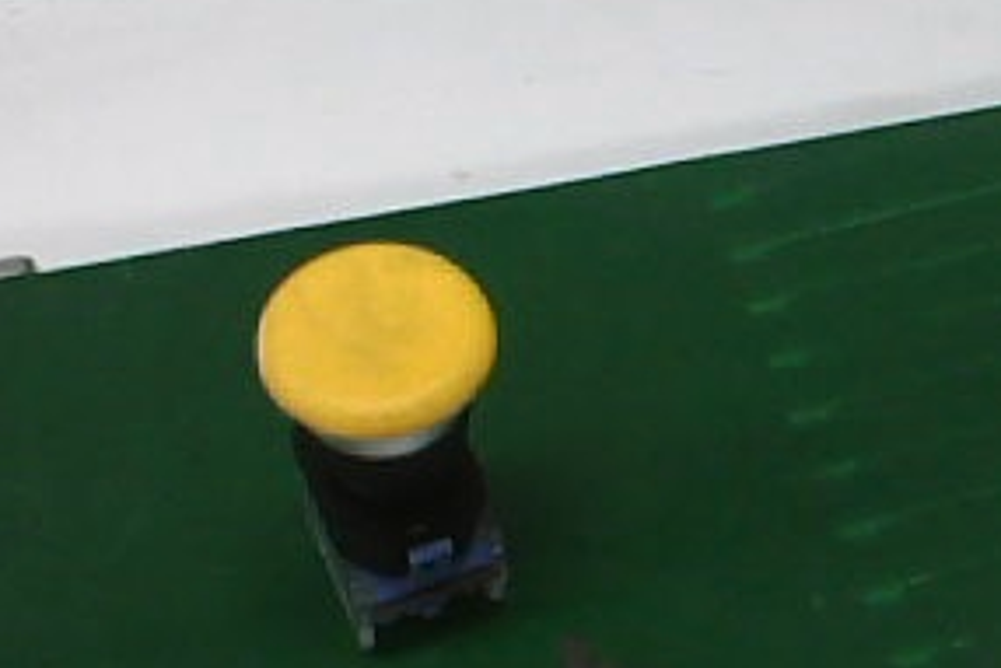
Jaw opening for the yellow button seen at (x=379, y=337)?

37 mm

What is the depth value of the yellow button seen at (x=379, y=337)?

269 mm

